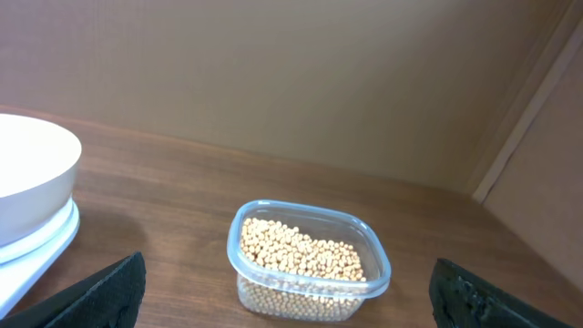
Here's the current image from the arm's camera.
Q: How much reach is still needed along the approach axis to get level with the white scale at (31,253)? Roughly is fine.
A: 13 cm from the fingertips.
Q: How much reach is still needed along the approach axis to get level with the white bowl at (39,145)? Roughly is fine.
A: 23 cm from the fingertips.
Q: left or right of the gripper, the white scale at (31,253)?
A: Left, I think.
Q: what's the side-to-side gap from the fingers to the white bowl at (39,145)
Roughly is fine.
A: Estimate: 28 cm left.
